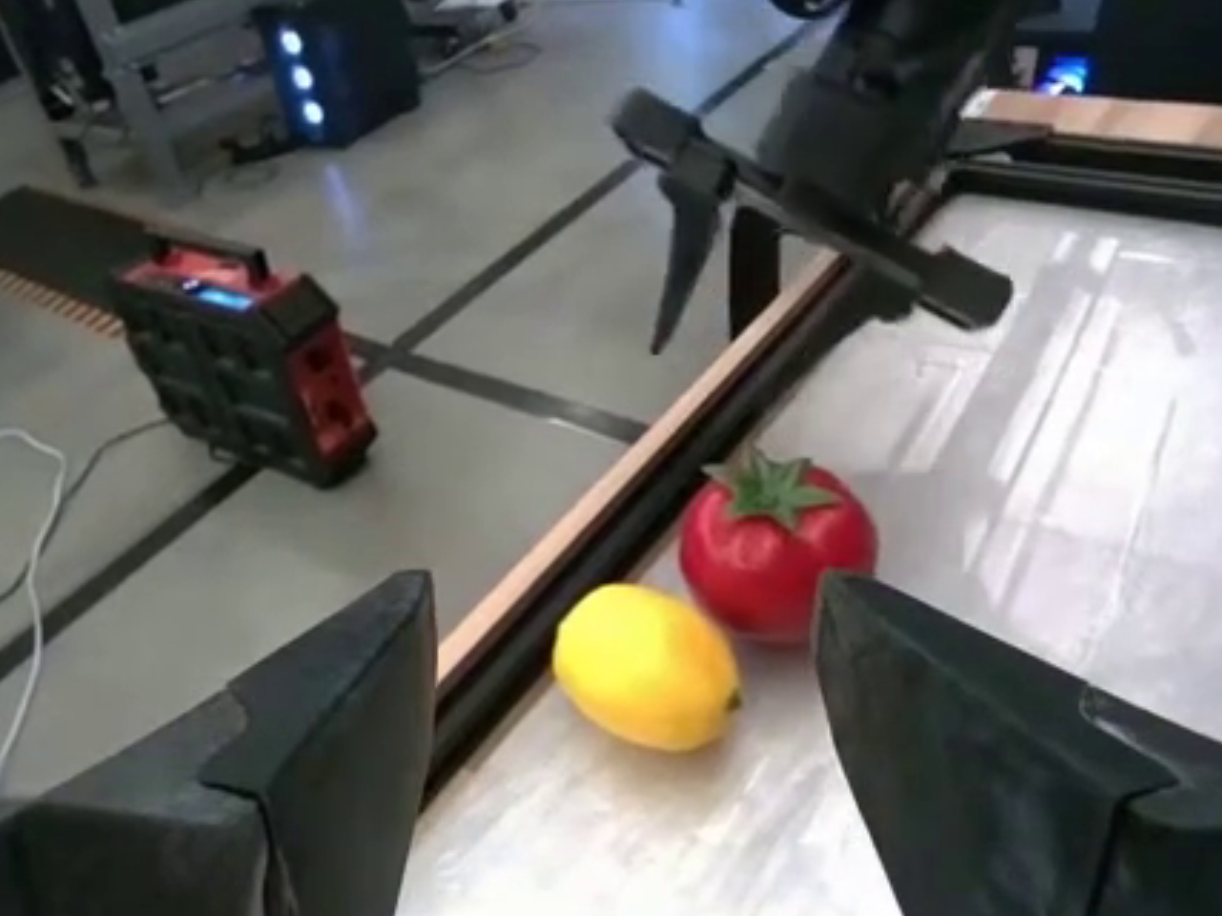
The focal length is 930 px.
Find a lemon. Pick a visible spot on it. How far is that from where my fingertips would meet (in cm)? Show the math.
Where the fingertips would meet: pixel (624, 618), depth ≈ 11.0 cm
Lemon: pixel (648, 674), depth ≈ 30.3 cm
Ahead = object depth - fingertip depth = 30.3 - 11.0 = 19.3 cm
Right of the fingertips ≈ 2.6 cm
Down from the fingertips ≈ 5.2 cm
Distance = sqrt(ahead^2 + right^2 + down^2) = sqrt(19.3^2 + 2.6^2 + 5.2^2) = 20.2 cm
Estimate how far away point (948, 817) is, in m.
0.077
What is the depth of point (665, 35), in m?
3.714
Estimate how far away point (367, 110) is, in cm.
333.5
